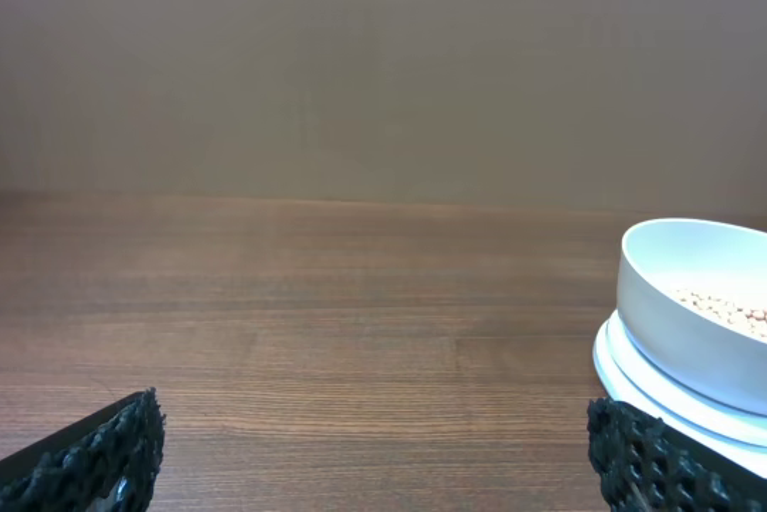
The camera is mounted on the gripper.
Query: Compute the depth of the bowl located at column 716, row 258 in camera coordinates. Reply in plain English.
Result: 0.362 meters, roughly.
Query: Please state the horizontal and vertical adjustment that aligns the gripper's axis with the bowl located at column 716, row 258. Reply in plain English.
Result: Shift 0.260 meters to the right and 0.088 meters down.
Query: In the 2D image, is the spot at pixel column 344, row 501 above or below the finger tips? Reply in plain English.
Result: In the 2D image, the spot at pixel column 344, row 501 is below the finger tips.
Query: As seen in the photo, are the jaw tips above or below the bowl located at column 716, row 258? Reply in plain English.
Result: The jaw tips appear below the bowl located at column 716, row 258 in the photo.
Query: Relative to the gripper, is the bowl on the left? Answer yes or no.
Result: No
